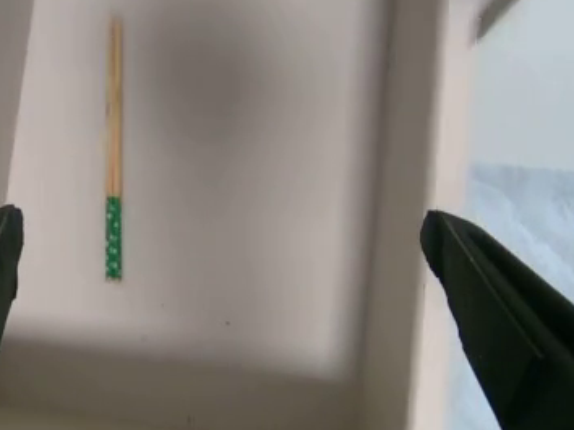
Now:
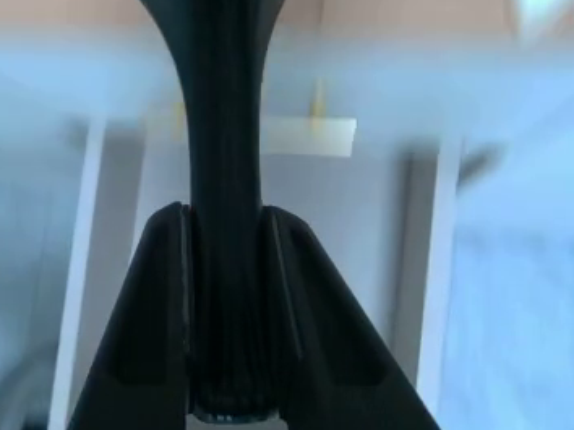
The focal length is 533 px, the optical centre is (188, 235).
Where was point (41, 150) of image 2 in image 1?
out of view
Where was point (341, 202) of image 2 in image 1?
[288, 103]
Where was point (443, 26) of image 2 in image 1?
out of view
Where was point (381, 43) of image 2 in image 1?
out of view
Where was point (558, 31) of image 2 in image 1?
out of view
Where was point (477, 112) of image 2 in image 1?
out of view
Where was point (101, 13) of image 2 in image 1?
out of view
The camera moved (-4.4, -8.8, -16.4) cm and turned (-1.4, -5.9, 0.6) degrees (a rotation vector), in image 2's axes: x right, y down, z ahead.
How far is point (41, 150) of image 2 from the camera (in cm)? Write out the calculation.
Match in image 1: out of view, so can't triangulate
Depth by eye ≈ 63.0 cm
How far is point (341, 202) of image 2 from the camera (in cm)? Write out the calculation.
Match in image 1: (288, 103)
Lens distortion: small
Without the rotation = (288, 103) rotated by (1.4, 5.9, -0.6) degrees = (345, 84)
Shift in y = 84 - 202 = -118 px
Pixels from centre = 84 - 235 = -151 px
Depth = (focal length × move down - pixels from centre × move ahead) / shift = (533 × (-8.8) - (-151) × (-16.4)) / (-118) = (-4690.4 - 2476.4) / (-118) = -7166.8 / (-118) = 60.7 cm
